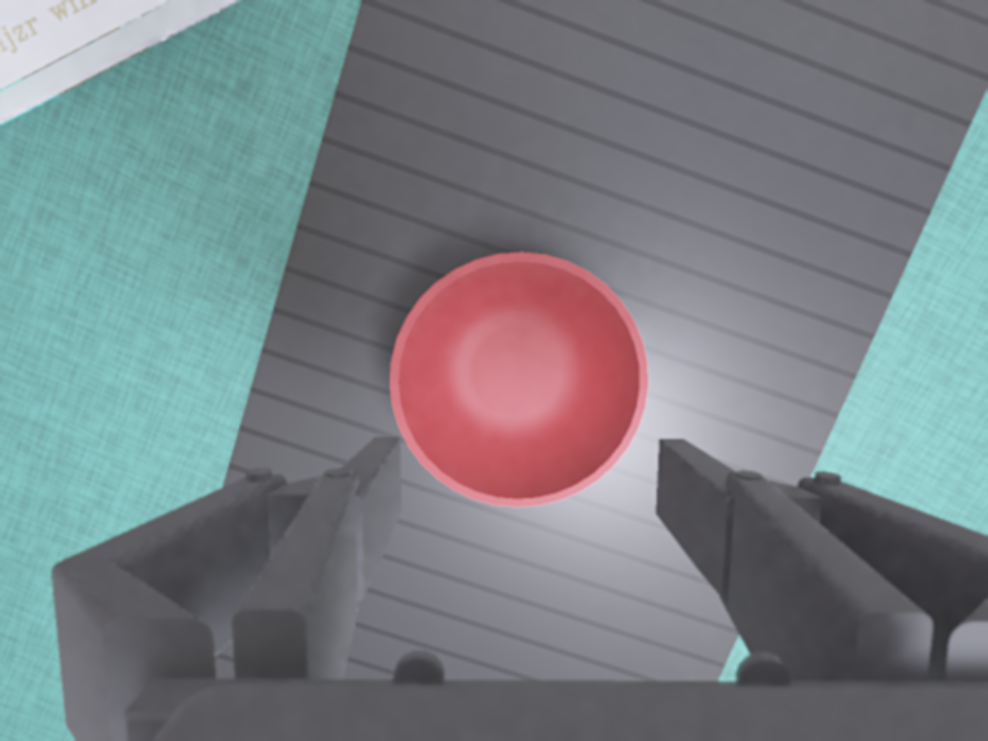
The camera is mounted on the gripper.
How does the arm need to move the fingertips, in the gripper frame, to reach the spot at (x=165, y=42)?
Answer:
13.6 cm to the left, 14.5 cm up, 9.0 cm forward
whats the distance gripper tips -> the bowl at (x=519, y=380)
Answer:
8.9 cm
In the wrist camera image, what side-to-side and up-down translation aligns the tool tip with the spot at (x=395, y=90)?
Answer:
4.7 cm to the left, 12.7 cm up
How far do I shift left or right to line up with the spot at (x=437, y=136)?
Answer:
3.1 cm to the left
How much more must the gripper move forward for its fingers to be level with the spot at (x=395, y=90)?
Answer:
8.9 cm
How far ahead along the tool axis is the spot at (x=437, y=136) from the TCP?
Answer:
8.9 cm
